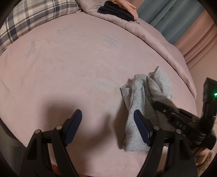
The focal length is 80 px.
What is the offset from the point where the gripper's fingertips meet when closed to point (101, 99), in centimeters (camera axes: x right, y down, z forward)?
(-1.9, -1.0, 6.3)

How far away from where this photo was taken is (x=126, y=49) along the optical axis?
0.346 metres

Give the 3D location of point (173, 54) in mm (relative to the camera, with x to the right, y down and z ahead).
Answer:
(690, -371, 640)

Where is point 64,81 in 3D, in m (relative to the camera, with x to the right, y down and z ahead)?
(-0.106, -0.018, 0.176)

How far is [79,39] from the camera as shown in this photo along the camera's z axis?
264mm

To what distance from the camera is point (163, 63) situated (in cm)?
48.9

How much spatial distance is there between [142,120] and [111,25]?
58.1 centimetres

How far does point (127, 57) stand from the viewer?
0.317m

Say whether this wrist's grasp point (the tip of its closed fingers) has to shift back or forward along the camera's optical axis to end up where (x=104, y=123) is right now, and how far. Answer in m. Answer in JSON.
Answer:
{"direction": "forward", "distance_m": 0.041}

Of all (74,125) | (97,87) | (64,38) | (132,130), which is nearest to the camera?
(74,125)

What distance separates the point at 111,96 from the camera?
0.209 meters

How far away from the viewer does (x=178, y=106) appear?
1.109 ft

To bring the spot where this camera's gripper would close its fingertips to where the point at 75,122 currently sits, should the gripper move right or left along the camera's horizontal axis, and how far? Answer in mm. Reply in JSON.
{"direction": "left", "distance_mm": 39}

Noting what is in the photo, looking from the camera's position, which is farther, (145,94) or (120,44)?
(120,44)

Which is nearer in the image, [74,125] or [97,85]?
[74,125]

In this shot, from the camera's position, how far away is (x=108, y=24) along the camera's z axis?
434 mm

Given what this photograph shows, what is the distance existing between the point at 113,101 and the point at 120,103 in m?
0.021

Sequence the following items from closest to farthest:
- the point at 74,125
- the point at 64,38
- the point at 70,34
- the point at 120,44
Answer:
the point at 74,125 < the point at 64,38 < the point at 70,34 < the point at 120,44

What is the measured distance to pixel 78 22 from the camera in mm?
333

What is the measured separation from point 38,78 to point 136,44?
0.498 m

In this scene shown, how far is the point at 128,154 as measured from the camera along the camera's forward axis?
0.153 meters

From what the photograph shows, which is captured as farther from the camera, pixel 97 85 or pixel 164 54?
pixel 164 54

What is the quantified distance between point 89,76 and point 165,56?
0.632 metres

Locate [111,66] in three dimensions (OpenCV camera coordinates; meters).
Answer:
(0.007, -0.070, 0.255)

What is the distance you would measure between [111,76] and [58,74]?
0.145 metres

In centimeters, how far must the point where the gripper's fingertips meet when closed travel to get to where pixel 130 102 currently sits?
6.5

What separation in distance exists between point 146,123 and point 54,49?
11.72 inches
